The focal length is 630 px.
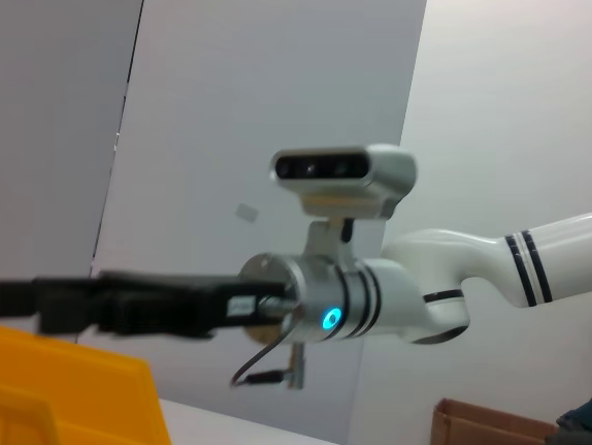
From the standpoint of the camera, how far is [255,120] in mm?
903

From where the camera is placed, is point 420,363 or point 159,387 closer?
point 159,387

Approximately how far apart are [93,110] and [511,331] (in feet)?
7.75

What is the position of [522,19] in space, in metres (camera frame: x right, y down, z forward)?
(0.911, -0.820, 2.565)

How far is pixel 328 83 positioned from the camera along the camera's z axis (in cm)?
91.0

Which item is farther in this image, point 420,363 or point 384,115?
point 420,363

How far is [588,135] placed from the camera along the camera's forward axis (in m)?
2.54

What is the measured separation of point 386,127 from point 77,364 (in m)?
0.57

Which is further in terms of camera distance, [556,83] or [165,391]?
[556,83]

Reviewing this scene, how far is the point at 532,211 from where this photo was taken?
100.01 inches

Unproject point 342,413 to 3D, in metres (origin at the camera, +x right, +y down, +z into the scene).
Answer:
(0.066, 0.268, 0.884)

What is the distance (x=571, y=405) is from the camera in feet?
9.04

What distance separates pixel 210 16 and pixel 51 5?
0.26 m

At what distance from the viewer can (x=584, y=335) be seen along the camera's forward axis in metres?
2.77

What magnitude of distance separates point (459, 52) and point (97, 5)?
2.02 m

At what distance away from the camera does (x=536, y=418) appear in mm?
2739

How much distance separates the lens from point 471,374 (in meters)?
2.76
